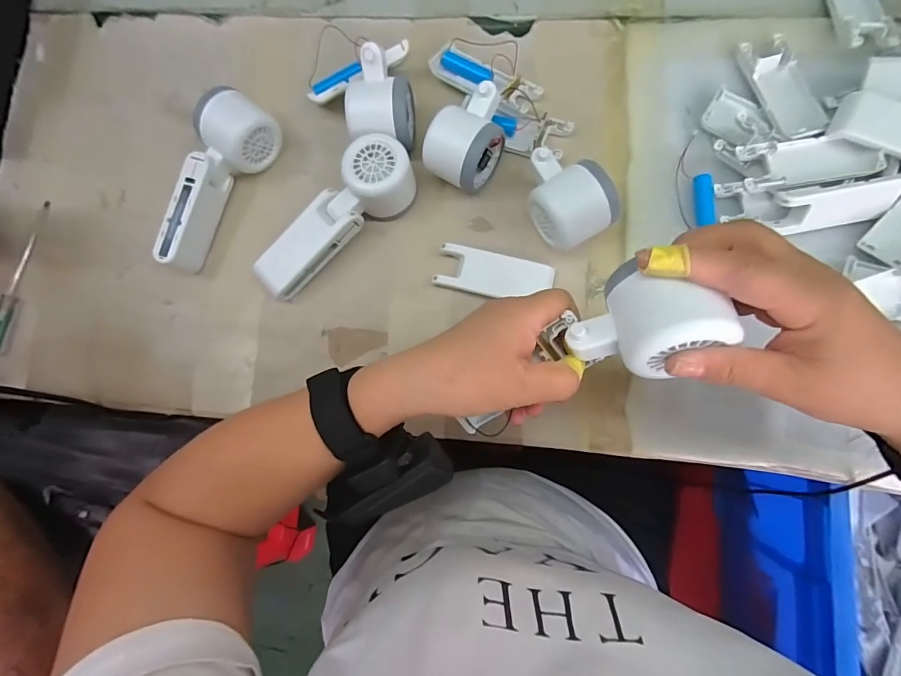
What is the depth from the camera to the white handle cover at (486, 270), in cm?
38.6
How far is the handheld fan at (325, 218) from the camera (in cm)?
38.6
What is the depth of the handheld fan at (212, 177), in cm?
39.4
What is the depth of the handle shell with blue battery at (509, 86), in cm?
41.0
